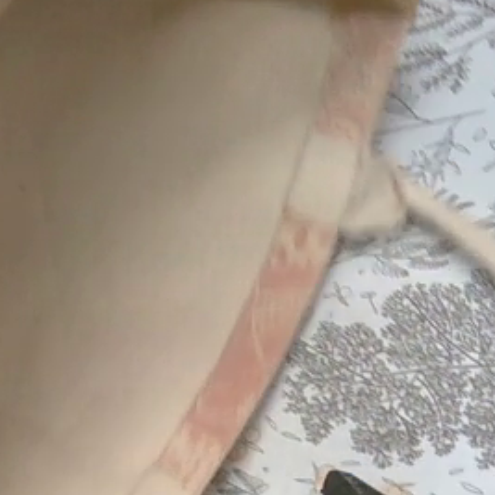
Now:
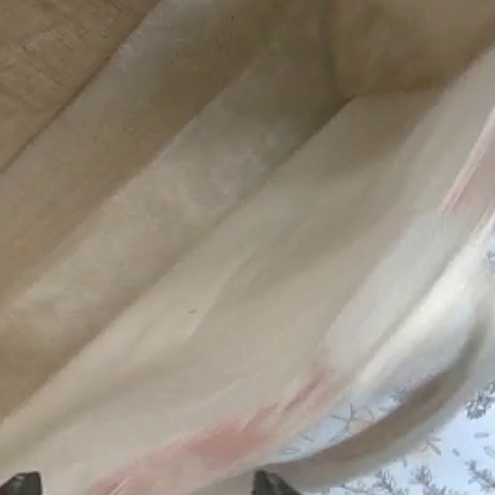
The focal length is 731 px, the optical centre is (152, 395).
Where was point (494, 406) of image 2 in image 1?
[461, 438]
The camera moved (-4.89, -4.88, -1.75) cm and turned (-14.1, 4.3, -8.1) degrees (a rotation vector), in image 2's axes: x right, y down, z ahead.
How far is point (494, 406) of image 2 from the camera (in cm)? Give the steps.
Same point in image 1: (461, 438)
Lens distortion: small
With the camera's turn undone = (461, 438) rotated by (14.1, -4.3, 8.1) degrees = (404, 297)
Parallax in y = 297 - 406 = -109 px
Pixels from centre = 297 - 395 = -98 px
Depth = (focal length * move down - pixels from centre * move ahead) / parallax = (731 * (-4.88) - (-98) * (-1.75)) / (-109) = (-3567.28 - 171.5) / (-109) = -3738.78 / (-109) = 34.3 cm
